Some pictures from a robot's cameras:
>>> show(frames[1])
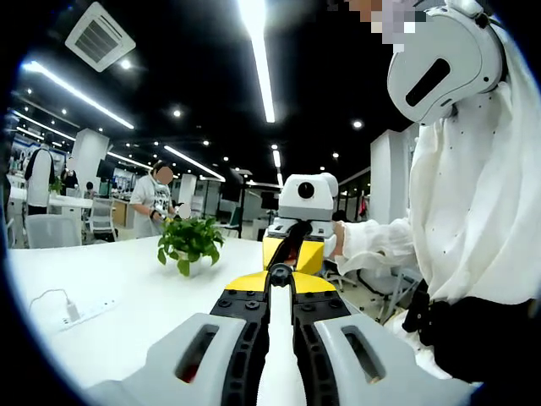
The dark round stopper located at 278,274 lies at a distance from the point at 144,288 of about 69 cm.
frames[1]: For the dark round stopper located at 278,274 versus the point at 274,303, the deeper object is the point at 274,303.
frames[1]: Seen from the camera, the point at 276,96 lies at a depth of 250 cm.
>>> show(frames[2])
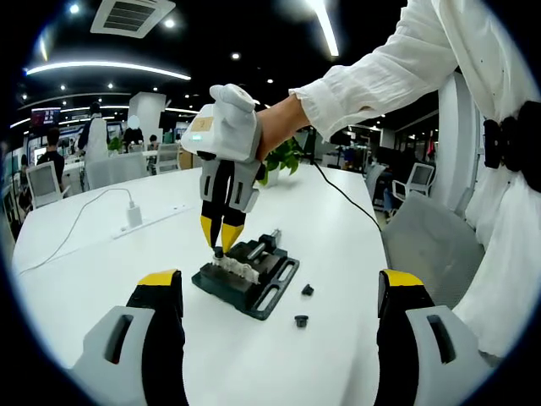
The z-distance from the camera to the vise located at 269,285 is 26 cm.
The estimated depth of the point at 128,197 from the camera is 54 cm.
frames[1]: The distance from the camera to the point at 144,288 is 48 cm.
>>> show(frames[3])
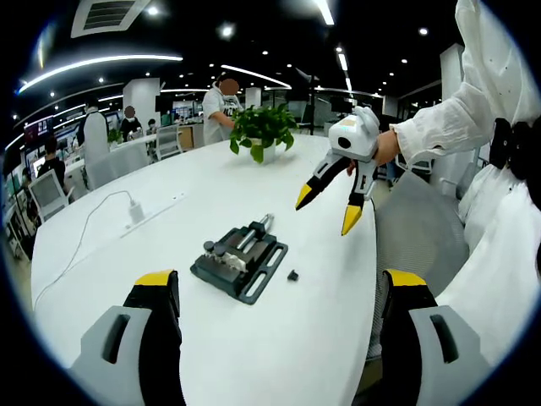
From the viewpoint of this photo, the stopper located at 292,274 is 29 cm away.
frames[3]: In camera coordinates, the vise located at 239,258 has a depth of 27 cm.
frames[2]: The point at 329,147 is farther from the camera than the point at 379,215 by 204 cm.
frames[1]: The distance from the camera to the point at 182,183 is 501 cm.
